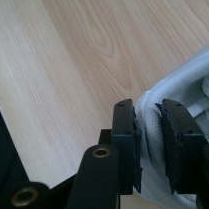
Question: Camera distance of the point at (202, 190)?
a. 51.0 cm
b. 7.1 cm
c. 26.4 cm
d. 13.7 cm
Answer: b

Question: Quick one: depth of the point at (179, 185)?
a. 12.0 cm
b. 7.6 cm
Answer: b

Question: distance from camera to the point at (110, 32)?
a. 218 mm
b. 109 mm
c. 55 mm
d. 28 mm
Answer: a

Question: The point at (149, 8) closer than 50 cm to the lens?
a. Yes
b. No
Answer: a

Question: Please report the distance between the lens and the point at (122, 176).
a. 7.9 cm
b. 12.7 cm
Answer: a

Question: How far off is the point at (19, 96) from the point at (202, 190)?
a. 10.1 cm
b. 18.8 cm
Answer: b

